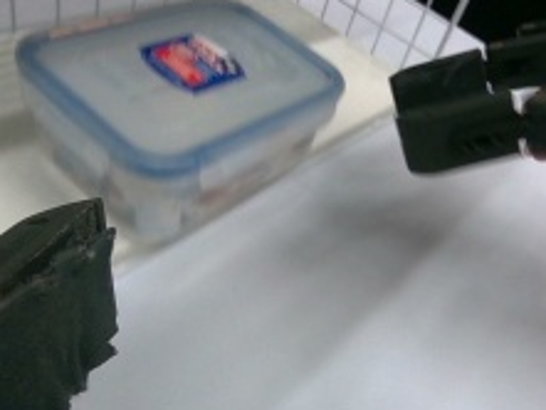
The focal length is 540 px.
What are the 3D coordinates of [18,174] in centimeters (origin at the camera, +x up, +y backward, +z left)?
(1.3, -23.5, 10.7)

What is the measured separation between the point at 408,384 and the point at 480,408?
1.31 inches

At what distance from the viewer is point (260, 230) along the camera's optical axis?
0.265m

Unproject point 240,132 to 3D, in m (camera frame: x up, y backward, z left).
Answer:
(0.028, -0.210, 0.012)

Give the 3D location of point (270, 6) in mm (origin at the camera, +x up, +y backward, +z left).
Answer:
(152, -412, 1)

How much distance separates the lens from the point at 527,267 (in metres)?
0.292

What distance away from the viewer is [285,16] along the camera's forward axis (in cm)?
40.4

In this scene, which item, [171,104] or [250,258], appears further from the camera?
[250,258]

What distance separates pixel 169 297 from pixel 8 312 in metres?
0.165

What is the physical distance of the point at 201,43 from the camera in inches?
9.63

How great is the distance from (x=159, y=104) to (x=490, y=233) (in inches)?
8.03

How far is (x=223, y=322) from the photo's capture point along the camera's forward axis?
8.83 inches

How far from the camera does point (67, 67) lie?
212 mm

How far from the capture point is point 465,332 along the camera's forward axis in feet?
0.819

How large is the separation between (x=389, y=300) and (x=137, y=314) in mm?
115

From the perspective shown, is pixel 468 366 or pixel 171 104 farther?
pixel 468 366

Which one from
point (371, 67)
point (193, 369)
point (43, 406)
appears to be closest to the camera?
point (43, 406)

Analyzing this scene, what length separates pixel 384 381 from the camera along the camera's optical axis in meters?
0.221

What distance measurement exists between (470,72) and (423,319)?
11.5cm

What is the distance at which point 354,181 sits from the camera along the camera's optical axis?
0.309 m

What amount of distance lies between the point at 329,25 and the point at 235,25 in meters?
0.167

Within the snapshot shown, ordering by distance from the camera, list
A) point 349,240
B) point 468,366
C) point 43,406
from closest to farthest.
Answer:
1. point 43,406
2. point 468,366
3. point 349,240

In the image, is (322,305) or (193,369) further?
(322,305)
